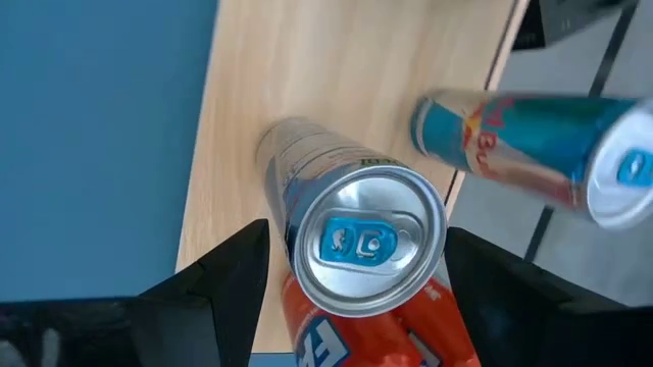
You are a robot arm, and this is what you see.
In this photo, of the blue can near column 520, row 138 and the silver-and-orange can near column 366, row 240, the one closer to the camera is the silver-and-orange can.
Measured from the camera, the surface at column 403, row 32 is 21.9 centimetres away.
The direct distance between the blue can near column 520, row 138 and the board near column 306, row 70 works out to 12.8 centimetres.
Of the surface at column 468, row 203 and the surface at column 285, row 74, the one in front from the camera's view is the surface at column 285, row 74.
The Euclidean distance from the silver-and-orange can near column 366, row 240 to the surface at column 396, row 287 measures 2.1 centimetres.
